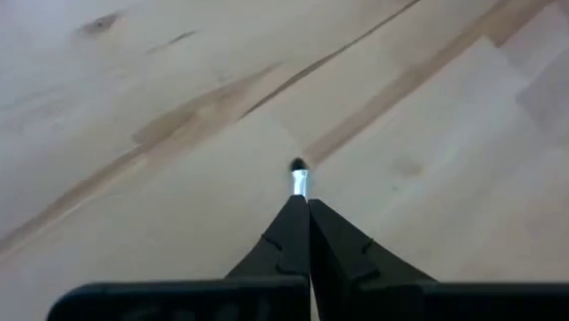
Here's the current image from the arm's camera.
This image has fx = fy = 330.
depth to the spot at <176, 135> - 16.4 centimeters
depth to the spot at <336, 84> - 19.2 centimeters
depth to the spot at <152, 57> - 17.3 centimeters
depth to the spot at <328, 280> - 7.7 centimeters
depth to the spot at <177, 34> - 18.0 centimeters
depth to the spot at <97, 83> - 16.4 centimeters
